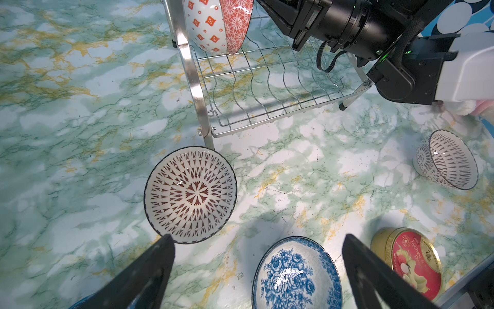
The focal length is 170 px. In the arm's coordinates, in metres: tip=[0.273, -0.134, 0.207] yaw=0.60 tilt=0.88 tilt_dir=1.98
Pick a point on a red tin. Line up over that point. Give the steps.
Red tin: pixel (412, 267)
Spot straight below the gripper: (227, 228)
Offset right in the image ≈ 0.288 m
Offset up in the image ≈ -0.054 m
Image right, in the arm's axes = (cos(yaw), sin(yaw)) = (cos(0.60), sin(0.60)) = (0.825, 0.565)
Image up, in the arm's axes = (-sin(yaw), cos(yaw)) = (-0.565, 0.825)
Move = offset right × image right + offset up × image up = 0.288 × (0.825, 0.565) + (-0.054) × (-0.565, 0.825) = (0.268, 0.118) m
New position = tip + move = (0.273, -0.134) + (0.268, 0.118) = (0.541, -0.016) m
Distance to move = √(0.268² + 0.118²) = 0.293 m
Lined up before the move (within 0.02 m)? 0.293 ≥ 0.02, so no
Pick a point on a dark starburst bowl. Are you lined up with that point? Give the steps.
Dark starburst bowl: pixel (190, 194)
Spot straight below the gripper: (227, 228)
Offset right in the image ≈ -0.060 m
Offset up in the image ≈ 0.045 m
Image right, in the arm's axes = (cos(yaw), sin(yaw)) = (cos(0.60), sin(0.60)) = (0.825, 0.565)
Image up, in the arm's axes = (-sin(yaw), cos(yaw)) = (-0.565, 0.825)
Move = offset right × image right + offset up × image up = -0.060 × (0.825, 0.565) + 0.045 × (-0.565, 0.825) = (-0.075, 0.003) m
New position = tip + move = (0.273, -0.134) + (-0.075, 0.003) = (0.198, -0.131) m
Distance to move = √((-0.075)² + 0.003²) = 0.075 m
Lined up (within 0.02 m)? 0.075 ≥ 0.02, so no
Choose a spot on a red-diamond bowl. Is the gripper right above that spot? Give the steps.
Red-diamond bowl: pixel (206, 24)
Spot straight below the gripper: (227, 228)
Offset right in the image ≈ -0.054 m
Offset up in the image ≈ 0.248 m
Image right, in the arm's axes = (cos(yaw), sin(yaw)) = (cos(0.60), sin(0.60)) = (0.825, 0.565)
Image up, in the arm's axes = (-sin(yaw), cos(yaw)) = (-0.565, 0.825)
Move = offset right × image right + offset up × image up = -0.054 × (0.825, 0.565) + 0.248 × (-0.565, 0.825) = (-0.185, 0.174) m
New position = tip + move = (0.273, -0.134) + (-0.185, 0.174) = (0.088, 0.040) m
Distance to move = √((-0.185)² + 0.174²) = 0.254 m
Lined up (within 0.02 m)? 0.254 ≥ 0.02, so no
